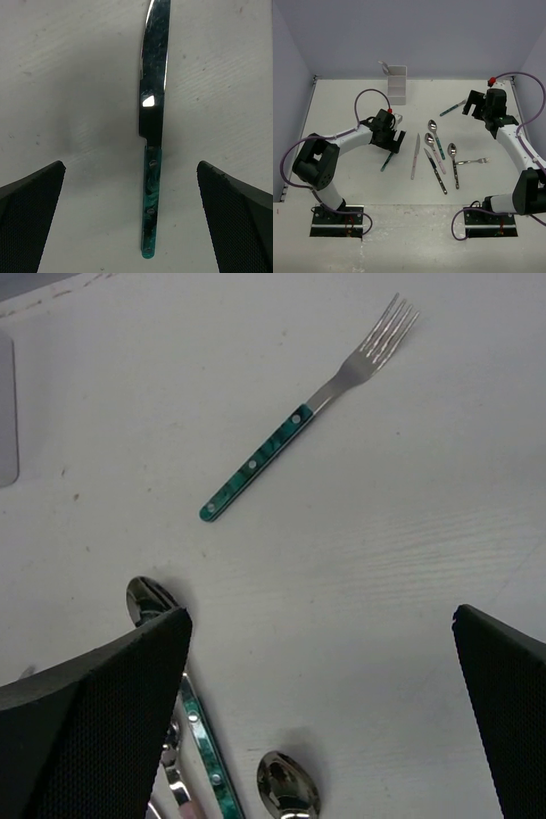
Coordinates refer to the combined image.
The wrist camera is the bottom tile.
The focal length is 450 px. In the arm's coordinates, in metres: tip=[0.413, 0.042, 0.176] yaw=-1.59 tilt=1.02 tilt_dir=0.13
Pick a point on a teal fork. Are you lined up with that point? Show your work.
Teal fork: pixel (295, 415)
Spot straight below the gripper: (384, 608)
Offset right in the image ≈ -0.061 m
Offset up in the image ≈ 0.140 m
Image right, in the arm's axes = (cos(yaw), sin(yaw)) = (cos(-1.59), sin(-1.59)) = (-0.019, -1.000)
Image up, in the arm's axes = (-sin(yaw), cos(yaw)) = (1.000, -0.019)
Move = offset right * image right + offset up * image up = -0.061 * (-0.019, -1.000) + 0.140 * (1.000, -0.019) = (0.141, 0.058) m
New position = tip + move = (0.413, 0.042) + (0.141, 0.058) = (0.554, 0.100) m
Length of the move = sqrt(0.141^2 + 0.058^2) = 0.152 m
Lined up (within 0.02 m)? 0.152 >= 0.02, so no
